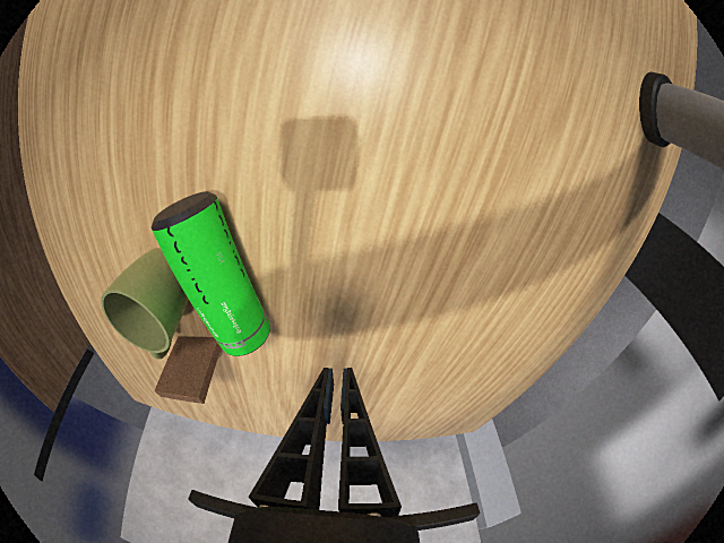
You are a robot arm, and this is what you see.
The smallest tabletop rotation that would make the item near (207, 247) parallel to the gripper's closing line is 84°.
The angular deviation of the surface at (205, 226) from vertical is 31°.
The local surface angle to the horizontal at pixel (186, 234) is 28°.
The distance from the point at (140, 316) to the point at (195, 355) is 7.8cm.
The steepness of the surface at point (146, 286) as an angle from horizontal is 88°.
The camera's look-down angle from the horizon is 54°.
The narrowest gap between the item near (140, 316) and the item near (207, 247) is 1.3cm.
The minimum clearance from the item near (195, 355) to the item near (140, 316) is 1.9cm.
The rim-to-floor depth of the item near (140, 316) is 6.4cm.
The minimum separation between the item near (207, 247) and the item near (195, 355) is 4.4cm.
